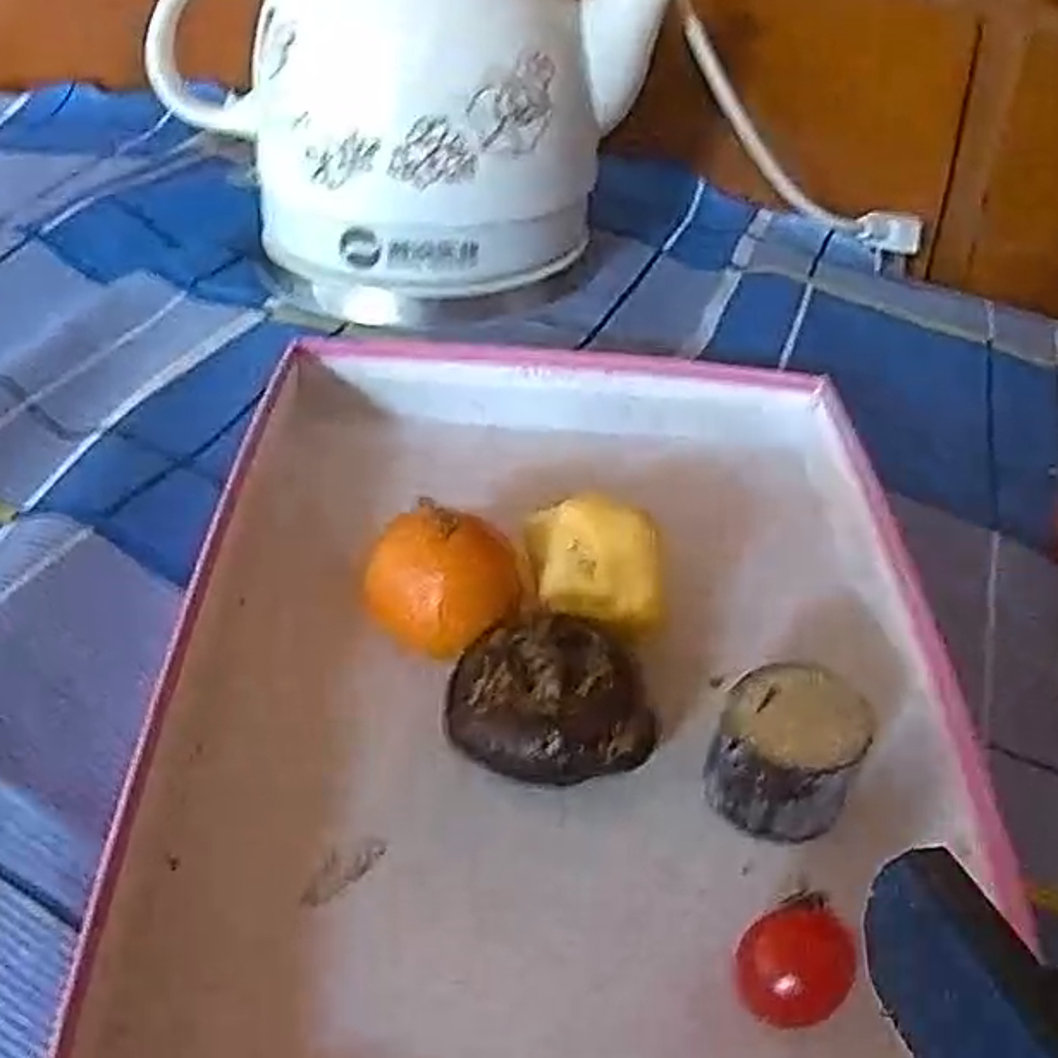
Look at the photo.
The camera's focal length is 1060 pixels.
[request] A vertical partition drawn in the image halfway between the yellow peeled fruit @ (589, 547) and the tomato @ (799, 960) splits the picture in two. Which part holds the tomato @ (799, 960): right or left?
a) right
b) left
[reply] a)
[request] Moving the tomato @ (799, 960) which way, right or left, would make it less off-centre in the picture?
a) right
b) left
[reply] b)
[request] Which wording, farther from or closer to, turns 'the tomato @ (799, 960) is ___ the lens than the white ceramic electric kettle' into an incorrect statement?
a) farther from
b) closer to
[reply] a)
